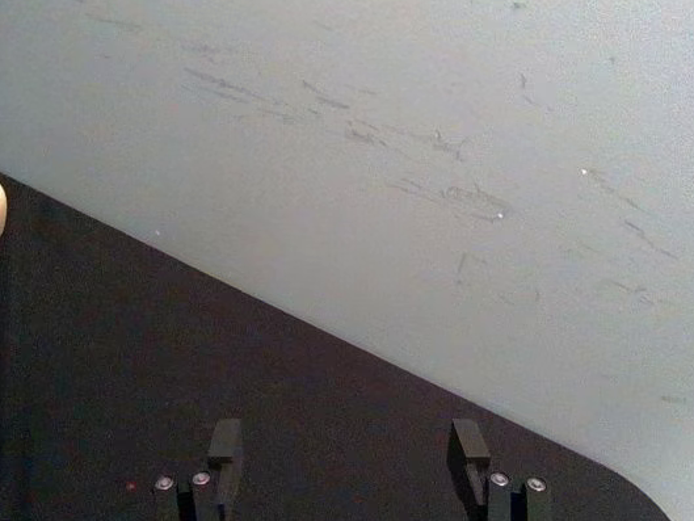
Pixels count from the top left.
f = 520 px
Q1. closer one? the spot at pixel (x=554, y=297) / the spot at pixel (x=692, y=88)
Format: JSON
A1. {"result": "spot at pixel (x=692, y=88)"}

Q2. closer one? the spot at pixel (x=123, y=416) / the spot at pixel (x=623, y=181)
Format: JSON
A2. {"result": "spot at pixel (x=123, y=416)"}

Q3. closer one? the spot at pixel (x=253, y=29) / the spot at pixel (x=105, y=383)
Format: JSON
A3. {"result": "spot at pixel (x=105, y=383)"}

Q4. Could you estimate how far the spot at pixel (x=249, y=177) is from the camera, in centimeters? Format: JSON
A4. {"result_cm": 43}

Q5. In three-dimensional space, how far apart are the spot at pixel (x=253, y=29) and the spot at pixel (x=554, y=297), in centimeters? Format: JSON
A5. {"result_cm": 30}

